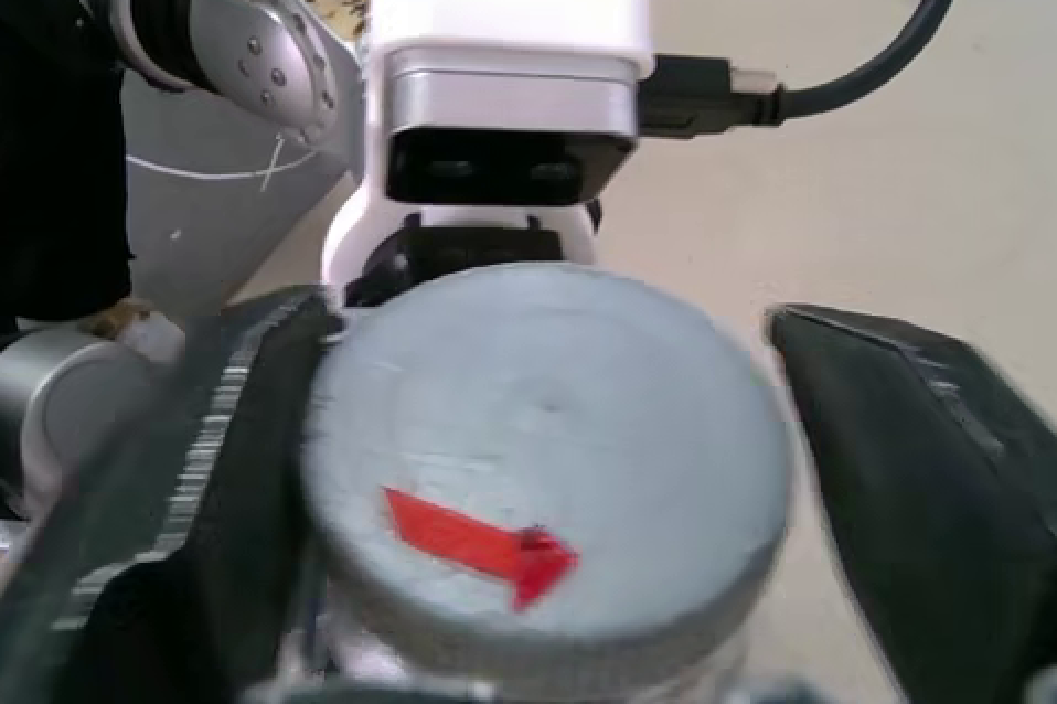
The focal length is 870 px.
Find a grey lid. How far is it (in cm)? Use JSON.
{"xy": [559, 398], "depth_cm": 8.5}
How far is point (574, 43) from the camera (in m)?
0.132
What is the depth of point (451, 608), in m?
0.069
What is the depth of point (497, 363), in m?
0.089
